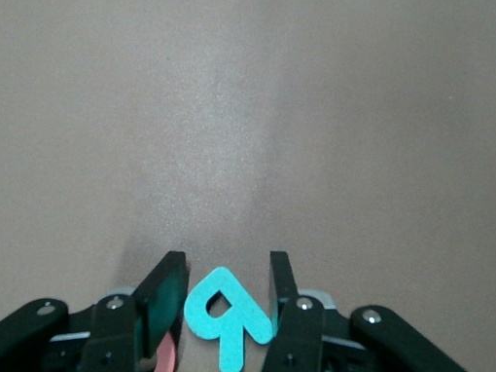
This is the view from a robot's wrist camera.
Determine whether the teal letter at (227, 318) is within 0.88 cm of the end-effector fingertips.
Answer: nope
